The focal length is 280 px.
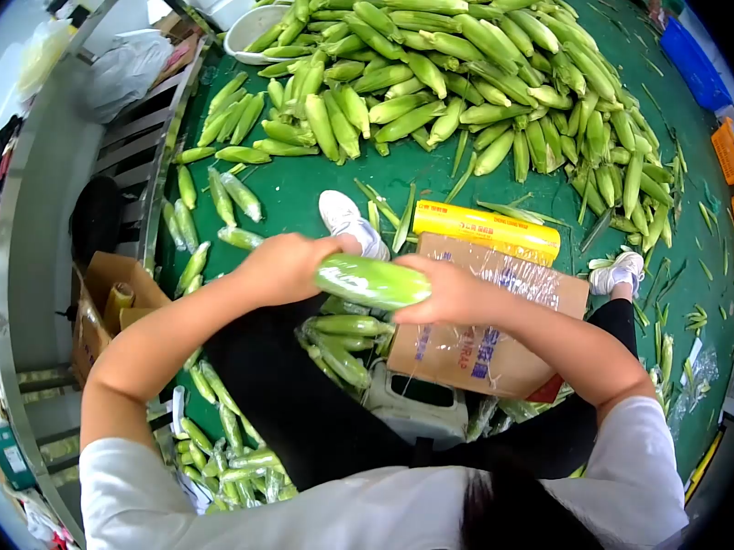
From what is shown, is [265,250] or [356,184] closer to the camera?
[265,250]

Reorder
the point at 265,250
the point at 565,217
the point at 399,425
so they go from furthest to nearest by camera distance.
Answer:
the point at 565,217
the point at 399,425
the point at 265,250

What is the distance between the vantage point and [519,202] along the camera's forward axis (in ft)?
2.469

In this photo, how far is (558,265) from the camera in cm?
73.7

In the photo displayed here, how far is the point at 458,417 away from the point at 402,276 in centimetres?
38.9

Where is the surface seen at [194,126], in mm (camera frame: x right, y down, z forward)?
(-769, -678, 967)

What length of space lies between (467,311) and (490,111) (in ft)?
2.013

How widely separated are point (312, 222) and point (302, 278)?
1.802 feet

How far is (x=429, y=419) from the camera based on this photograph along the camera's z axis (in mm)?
488

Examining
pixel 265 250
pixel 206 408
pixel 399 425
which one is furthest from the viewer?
pixel 206 408

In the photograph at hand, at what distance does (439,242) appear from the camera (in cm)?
58.2

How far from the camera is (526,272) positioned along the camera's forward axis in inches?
21.60

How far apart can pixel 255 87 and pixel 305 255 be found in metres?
1.077

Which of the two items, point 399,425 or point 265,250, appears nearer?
point 265,250

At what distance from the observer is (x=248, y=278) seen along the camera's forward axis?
0.288m

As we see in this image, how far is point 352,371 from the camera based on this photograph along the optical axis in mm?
662

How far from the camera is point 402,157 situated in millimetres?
812

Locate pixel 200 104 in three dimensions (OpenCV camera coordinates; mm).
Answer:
(-763, -798, 965)

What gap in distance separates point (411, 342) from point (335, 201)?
43.0cm

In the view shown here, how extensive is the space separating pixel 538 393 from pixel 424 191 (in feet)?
2.060

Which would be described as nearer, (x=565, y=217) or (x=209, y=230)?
(x=565, y=217)

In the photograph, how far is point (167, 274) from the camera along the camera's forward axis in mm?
941

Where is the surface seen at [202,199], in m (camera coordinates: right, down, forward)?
(-0.625, -0.289, 0.919)
